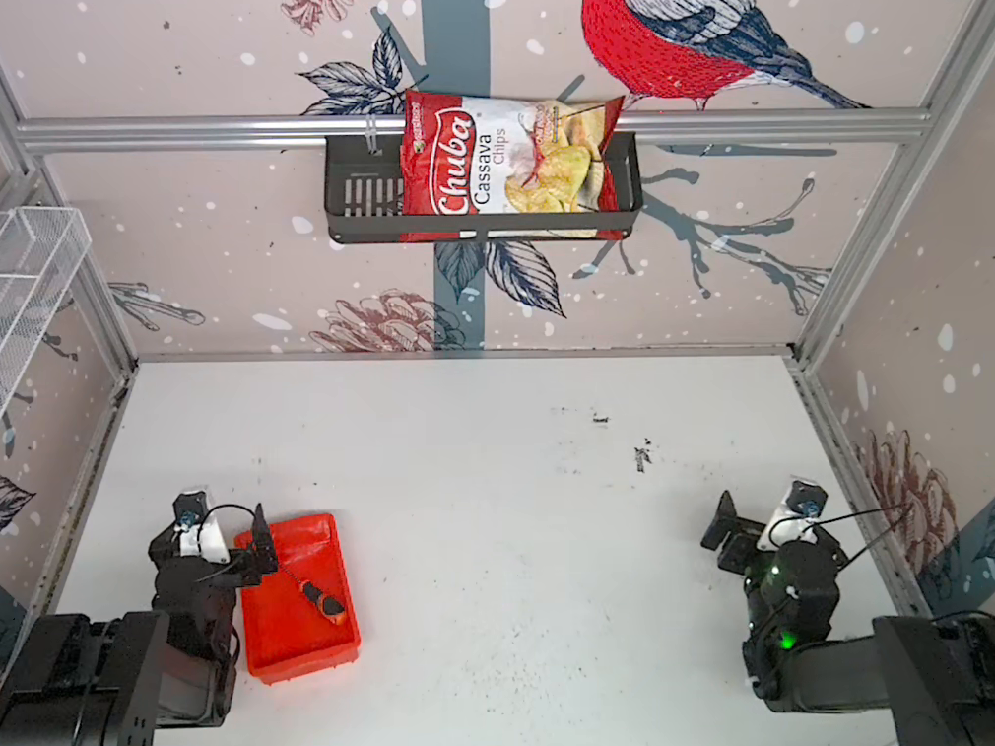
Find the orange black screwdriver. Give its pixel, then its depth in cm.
(331, 608), 90.5 cm
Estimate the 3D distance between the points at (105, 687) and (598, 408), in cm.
85.9
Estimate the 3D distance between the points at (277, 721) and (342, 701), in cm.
8.0
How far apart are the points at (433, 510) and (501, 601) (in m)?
0.167
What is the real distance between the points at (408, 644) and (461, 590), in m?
0.100
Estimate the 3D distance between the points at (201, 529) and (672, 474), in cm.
68.7
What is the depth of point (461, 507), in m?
1.035
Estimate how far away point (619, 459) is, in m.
1.099
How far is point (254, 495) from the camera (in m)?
1.073
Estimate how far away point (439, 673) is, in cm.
88.4
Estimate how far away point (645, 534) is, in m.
1.048
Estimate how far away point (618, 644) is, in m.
0.914
